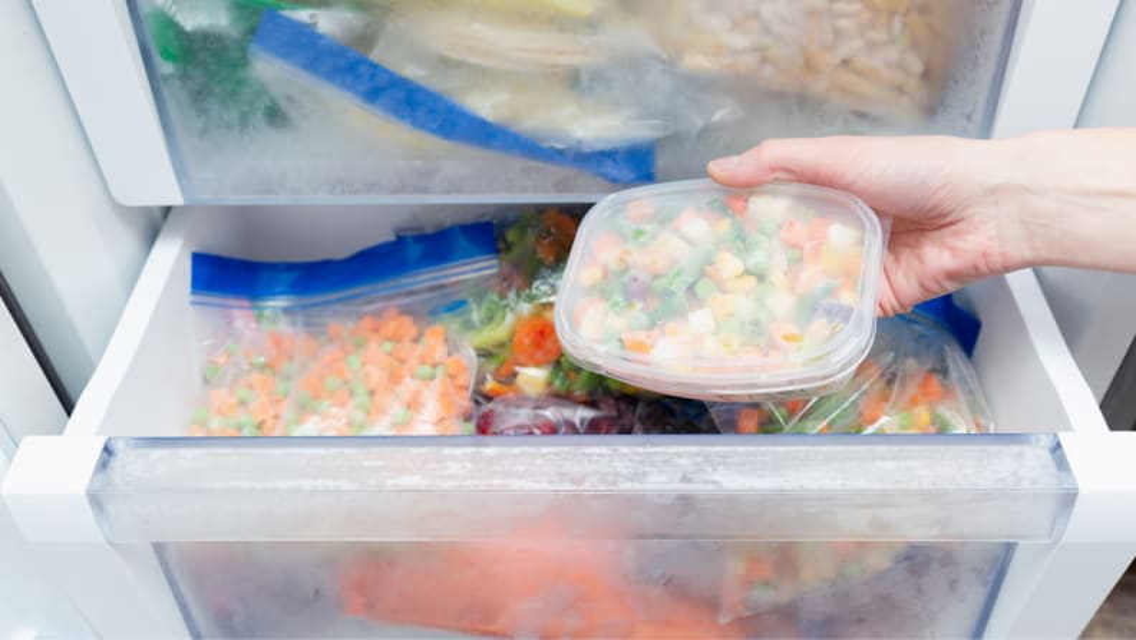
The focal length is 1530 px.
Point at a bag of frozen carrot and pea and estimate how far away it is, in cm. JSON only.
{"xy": [342, 337], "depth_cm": 82.3}
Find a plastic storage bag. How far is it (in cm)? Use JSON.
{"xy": [425, 101], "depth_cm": 71.0}
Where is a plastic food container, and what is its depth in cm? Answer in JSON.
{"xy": [723, 289], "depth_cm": 67.9}
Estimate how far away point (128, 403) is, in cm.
71.1
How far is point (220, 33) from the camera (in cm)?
69.7
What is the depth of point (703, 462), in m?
0.644
